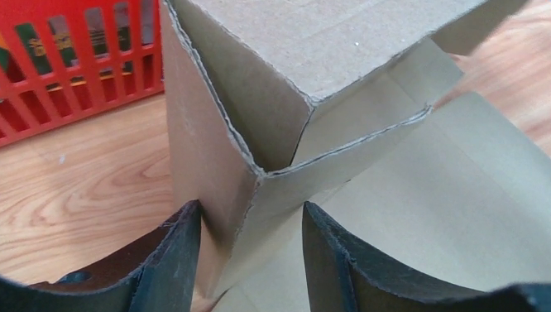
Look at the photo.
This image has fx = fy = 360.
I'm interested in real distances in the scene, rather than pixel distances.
The vector from the point at (506, 112) to the point at (191, 196) has a length of 0.386 m.
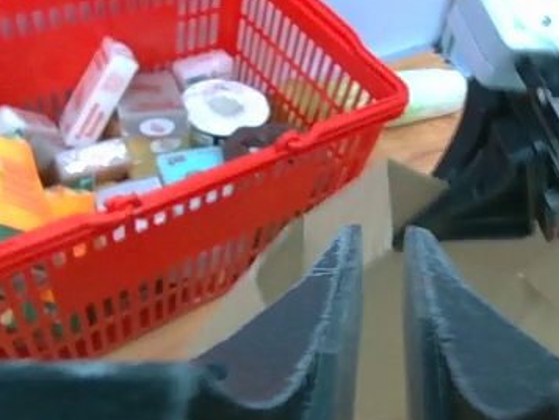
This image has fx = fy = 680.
The vector from the point at (100, 14) to the point at (199, 132) has a length of 0.160 m.
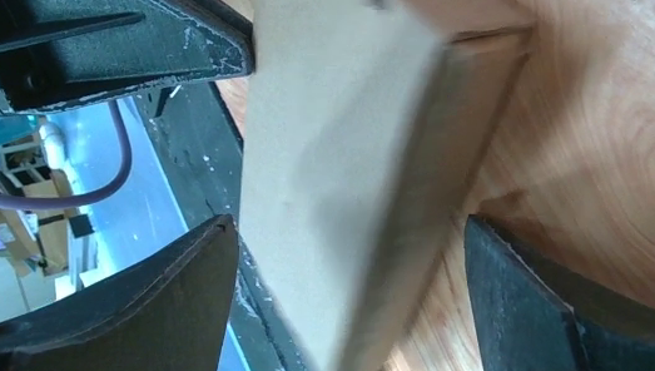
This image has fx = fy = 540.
The vector from the point at (566, 133) to the point at (392, 321) has a length of 0.079 m.
